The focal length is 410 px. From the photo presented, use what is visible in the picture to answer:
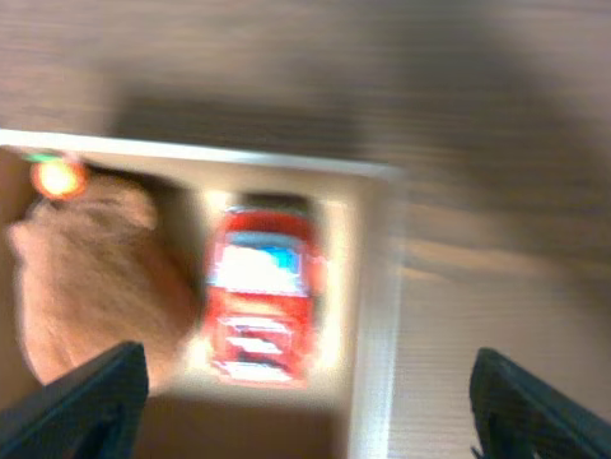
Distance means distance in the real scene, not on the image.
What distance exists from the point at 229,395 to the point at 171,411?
3.9 cm

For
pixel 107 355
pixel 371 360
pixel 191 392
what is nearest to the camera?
pixel 107 355

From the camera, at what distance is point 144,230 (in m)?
0.21

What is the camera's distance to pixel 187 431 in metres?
0.27

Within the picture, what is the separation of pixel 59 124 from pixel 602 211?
379 millimetres

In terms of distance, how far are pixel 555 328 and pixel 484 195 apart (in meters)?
0.10

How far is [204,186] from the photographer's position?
0.27 meters

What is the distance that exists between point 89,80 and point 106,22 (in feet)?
0.15

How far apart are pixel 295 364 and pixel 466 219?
0.15 meters

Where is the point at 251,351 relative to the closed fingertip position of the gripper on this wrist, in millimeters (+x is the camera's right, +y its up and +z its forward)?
(-27, -27, 115)

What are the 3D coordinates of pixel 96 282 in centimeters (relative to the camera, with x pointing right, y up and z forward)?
(-9.6, -2.4, 18.7)

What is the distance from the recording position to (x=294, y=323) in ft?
0.69

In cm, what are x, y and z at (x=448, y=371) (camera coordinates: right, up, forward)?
(9.4, -9.3, 27.1)

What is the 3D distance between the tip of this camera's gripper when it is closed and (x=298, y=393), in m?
0.19

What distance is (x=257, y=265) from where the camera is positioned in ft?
0.67

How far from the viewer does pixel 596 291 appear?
10.85 inches

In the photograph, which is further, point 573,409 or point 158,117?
point 158,117

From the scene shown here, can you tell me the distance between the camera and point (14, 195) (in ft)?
0.66

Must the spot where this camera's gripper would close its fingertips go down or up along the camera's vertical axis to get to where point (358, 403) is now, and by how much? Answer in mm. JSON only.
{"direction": "down", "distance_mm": 48}

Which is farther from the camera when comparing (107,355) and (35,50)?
(35,50)

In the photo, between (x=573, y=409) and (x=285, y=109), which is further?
(x=285, y=109)

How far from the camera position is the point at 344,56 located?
289mm

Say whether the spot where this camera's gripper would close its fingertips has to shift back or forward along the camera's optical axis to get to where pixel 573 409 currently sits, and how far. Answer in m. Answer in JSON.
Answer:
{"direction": "back", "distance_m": 0.029}

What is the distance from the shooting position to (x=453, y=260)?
277 millimetres

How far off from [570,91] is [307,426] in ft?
0.95

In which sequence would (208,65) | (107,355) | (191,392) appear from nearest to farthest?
(107,355)
(191,392)
(208,65)

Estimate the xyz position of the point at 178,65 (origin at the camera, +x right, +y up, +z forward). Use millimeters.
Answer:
(-89, 115, 288)
